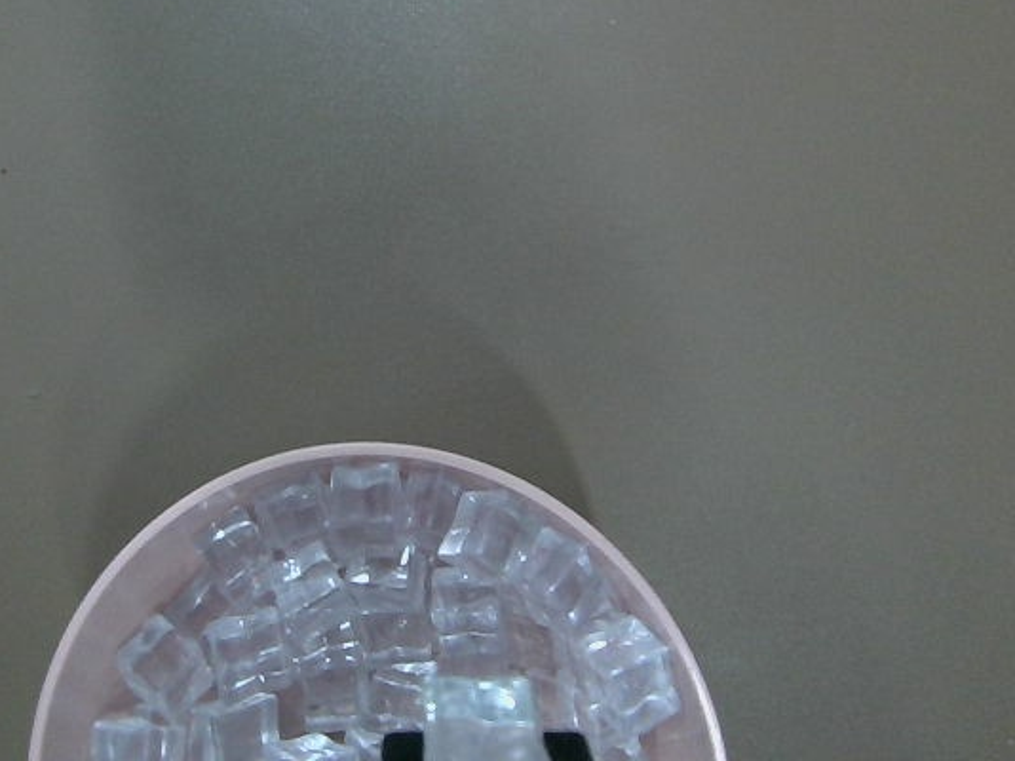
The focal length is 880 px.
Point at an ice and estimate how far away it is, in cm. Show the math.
Pixel: (164, 666)
Edges: (133, 635), (197, 700)
Span in the image = √((197 - 133)² + (700 - 635)²) = 91 px
True span ≈ 3.0 cm
Depth = focal length × true span / span in the image = 880 × 3.0 / 91 = 29.0 cm
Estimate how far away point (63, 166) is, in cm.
37.1
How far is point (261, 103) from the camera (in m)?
0.37
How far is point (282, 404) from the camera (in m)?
0.36
